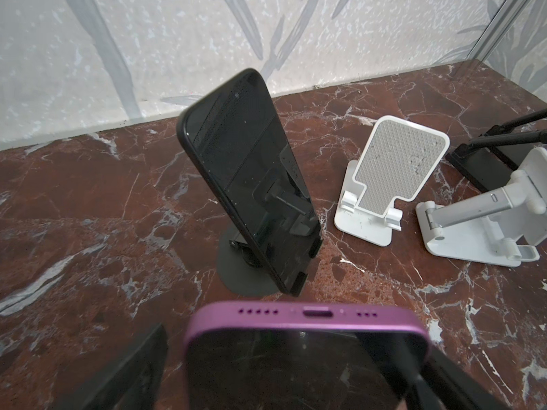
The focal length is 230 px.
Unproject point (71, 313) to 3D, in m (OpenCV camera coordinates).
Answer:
(-0.170, 0.085, 0.199)

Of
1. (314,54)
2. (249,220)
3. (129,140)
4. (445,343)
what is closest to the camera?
(249,220)

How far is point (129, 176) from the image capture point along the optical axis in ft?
0.91

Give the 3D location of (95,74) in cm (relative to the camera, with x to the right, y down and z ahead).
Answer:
(-22.8, -15.7, 30.1)

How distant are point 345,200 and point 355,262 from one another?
0.06 m

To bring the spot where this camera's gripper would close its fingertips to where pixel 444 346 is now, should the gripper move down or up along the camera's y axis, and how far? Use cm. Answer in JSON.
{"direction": "down", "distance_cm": 7.2}

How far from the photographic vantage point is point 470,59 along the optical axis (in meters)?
0.55

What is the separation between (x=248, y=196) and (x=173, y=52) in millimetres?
287

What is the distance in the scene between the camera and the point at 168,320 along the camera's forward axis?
0.660 ft

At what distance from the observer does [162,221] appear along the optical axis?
0.25 metres

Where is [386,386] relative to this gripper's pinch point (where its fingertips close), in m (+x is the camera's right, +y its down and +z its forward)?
(0.030, 0.000, -0.028)

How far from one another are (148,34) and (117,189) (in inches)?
7.39

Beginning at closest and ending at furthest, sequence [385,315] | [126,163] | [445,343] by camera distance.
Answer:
[385,315] < [445,343] < [126,163]

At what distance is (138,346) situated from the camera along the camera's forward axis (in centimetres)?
8.0

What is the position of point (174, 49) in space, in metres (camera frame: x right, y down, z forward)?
(-0.134, -0.199, 0.317)

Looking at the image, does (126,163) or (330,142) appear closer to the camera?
(126,163)

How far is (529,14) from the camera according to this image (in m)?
0.49

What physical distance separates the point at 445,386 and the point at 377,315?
0.03 m

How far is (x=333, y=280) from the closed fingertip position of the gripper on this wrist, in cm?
14.9

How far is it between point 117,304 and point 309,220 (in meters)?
0.18

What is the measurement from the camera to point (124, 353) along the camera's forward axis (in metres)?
0.08

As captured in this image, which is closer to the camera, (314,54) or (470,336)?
(470,336)

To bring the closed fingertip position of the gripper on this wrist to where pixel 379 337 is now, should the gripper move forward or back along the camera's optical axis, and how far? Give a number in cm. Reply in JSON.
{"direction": "back", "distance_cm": 3.6}

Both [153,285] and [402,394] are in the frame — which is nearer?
[402,394]

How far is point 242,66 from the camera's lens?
0.37 meters

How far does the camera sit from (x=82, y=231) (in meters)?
0.24

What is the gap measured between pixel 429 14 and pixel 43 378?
0.74m
